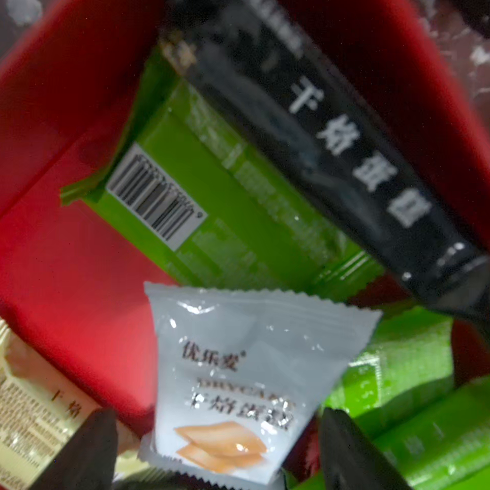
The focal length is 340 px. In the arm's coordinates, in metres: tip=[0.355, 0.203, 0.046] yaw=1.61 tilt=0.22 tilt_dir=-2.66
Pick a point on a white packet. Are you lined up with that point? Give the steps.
White packet: at (244, 375)
Where the gripper would land: (220, 409)
Error right in the picture ≈ 0.006 m
Error up in the picture ≈ 0.012 m
Picture right, in the arm's axes = (cos(yaw), sin(yaw)) = (cos(1.61), sin(1.61)) = (-0.039, 0.999)
Picture up, in the arm's axes = (-sin(yaw), cos(yaw)) = (-0.999, -0.039)
Move = error right · picture right + error up · picture up = 0.006 · (-0.039, 0.999) + 0.012 · (-0.999, -0.039) = (-0.012, 0.006) m
Target = tip + move = (0.355, 0.203) + (-0.012, 0.006) = (0.343, 0.209) m
Distance to move = √((-0.012)² + 0.006²) = 0.013 m
Lined up (within 0.02 m)? 0.013 < 0.02, so yes
